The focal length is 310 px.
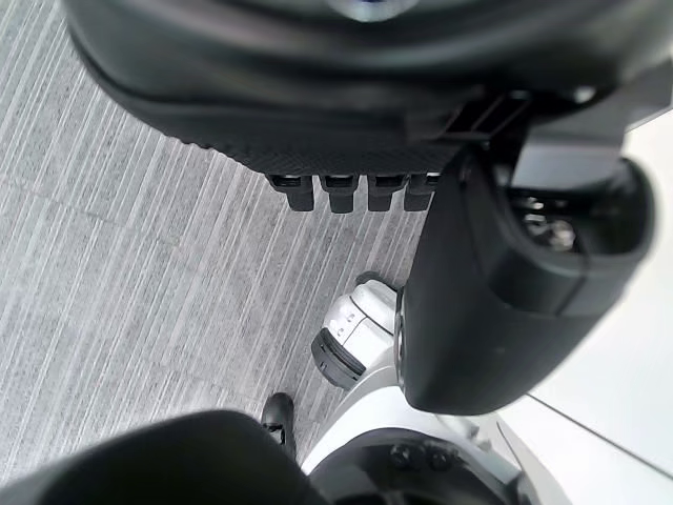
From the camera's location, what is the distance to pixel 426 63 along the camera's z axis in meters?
0.04

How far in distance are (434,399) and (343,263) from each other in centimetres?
53.5

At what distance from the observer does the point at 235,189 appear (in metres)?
0.60

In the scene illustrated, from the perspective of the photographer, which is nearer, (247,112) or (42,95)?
(247,112)

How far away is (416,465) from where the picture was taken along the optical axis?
0.09 m

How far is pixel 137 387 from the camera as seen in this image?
1.957 feet

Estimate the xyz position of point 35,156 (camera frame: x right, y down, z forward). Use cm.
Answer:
(-58.2, -20.7, 56.9)

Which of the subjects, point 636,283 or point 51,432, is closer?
point 636,283

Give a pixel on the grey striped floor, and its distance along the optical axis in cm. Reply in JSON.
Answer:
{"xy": [127, 274], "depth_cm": 58.8}

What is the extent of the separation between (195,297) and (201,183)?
21.5 centimetres

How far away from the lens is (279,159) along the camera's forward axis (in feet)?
0.24

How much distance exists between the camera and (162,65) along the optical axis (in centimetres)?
4.7

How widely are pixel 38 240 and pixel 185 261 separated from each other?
0.27 metres

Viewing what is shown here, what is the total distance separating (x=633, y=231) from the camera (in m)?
0.05

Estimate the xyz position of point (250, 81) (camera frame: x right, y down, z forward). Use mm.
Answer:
(-15, -29, 48)

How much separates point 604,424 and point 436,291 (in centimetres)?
40.8

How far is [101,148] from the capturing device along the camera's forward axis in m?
0.58

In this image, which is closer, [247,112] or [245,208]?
[247,112]
